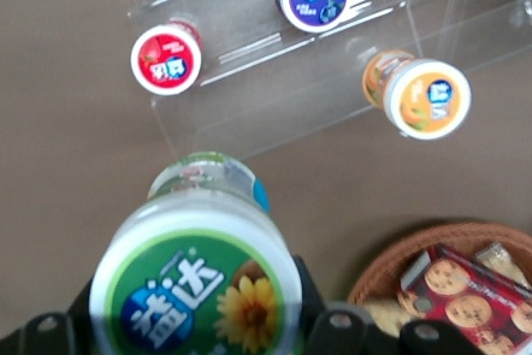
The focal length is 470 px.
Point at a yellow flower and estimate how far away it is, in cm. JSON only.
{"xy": [249, 308], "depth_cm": 11.5}
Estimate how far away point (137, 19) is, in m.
0.53
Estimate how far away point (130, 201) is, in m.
0.58
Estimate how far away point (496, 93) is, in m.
0.55
